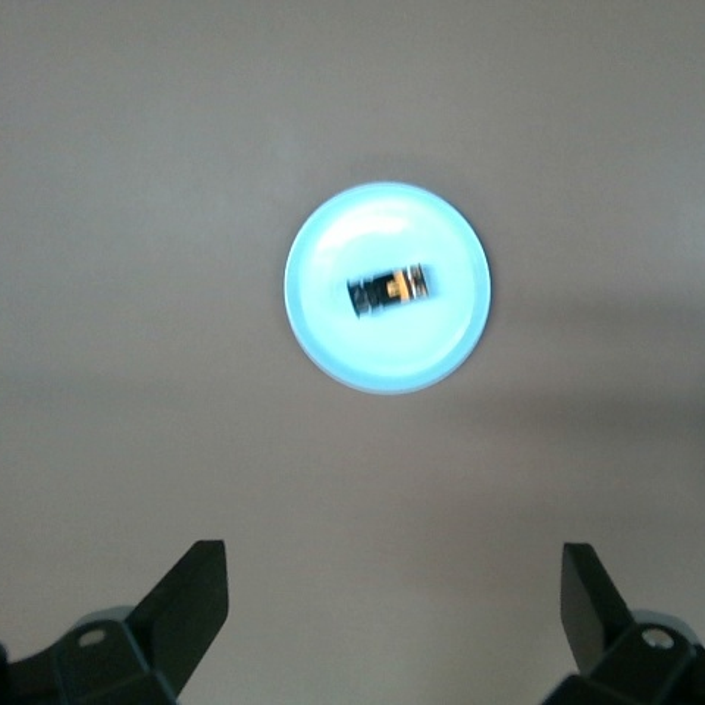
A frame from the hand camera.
For a straight-on approach to the light blue plate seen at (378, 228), what lateral and vertical repositioning does the gripper need first?
Left: 1.5 inches, up: 5.8 inches.
What is the depth value of the light blue plate?
20.1 inches.
